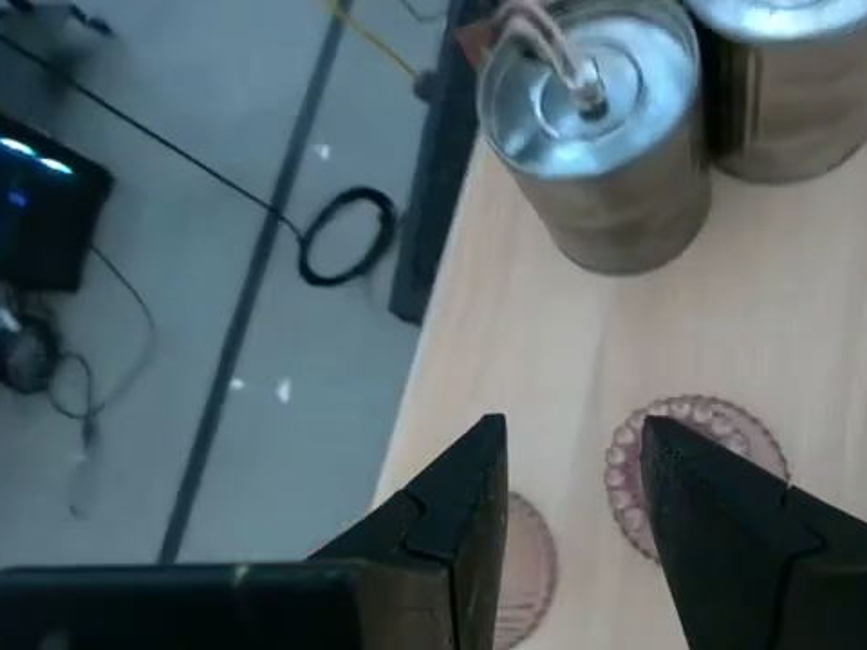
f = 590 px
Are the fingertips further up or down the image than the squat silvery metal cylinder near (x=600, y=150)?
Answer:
In the image, the fingertips appear further down.
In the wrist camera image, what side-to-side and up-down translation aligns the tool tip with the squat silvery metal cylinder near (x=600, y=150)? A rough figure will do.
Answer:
17mm to the right and 46mm up should do it.
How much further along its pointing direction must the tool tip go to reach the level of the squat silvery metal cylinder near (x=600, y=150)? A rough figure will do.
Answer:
Still 98mm.
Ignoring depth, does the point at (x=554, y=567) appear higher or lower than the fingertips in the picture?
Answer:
The point at (x=554, y=567) is lower in the picture.
